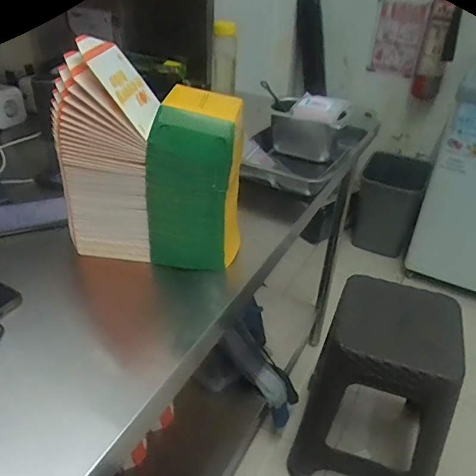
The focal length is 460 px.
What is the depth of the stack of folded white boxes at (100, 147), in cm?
60.2
